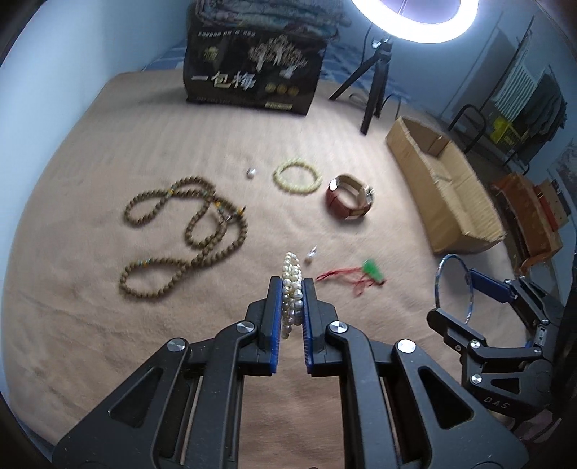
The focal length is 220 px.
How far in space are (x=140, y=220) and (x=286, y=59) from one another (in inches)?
12.80

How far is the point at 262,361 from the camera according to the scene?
66mm

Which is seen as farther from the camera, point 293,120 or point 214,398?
point 293,120

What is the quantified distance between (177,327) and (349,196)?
254 millimetres

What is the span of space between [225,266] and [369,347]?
0.17m

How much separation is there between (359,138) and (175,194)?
32.7 centimetres

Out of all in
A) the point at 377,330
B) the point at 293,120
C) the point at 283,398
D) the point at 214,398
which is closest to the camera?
the point at 214,398

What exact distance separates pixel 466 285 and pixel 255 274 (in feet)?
1.05

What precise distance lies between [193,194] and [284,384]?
8.65 inches

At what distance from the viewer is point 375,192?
30.4 cm

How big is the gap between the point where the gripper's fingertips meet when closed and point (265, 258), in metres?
0.09

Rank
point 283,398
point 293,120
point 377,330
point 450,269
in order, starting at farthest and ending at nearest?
point 293,120 > point 450,269 > point 377,330 > point 283,398

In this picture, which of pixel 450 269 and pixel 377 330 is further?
pixel 450 269

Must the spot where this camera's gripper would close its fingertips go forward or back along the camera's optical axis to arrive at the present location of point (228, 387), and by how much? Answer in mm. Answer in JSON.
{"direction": "back", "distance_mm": 81}

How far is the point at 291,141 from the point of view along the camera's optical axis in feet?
1.06

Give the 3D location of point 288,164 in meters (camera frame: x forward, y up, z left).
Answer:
(0.291, 0.086, 0.001)

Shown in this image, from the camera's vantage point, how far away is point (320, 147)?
33.1cm

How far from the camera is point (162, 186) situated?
0.23m

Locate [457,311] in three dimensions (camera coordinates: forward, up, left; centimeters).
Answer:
(23.3, -11.9, -24.0)

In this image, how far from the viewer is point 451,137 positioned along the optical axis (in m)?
1.46

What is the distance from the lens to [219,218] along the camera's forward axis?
0.753 feet

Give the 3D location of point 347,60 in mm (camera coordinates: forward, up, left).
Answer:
(787, 775, -270)

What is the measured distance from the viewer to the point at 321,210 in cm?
26.4

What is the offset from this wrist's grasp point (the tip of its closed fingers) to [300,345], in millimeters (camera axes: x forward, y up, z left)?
(53, -73, -11)

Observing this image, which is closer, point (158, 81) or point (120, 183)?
point (120, 183)

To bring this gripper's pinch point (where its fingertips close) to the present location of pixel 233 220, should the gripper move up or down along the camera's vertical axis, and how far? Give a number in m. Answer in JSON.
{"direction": "up", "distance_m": 0.042}

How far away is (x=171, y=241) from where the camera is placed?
0.20 meters
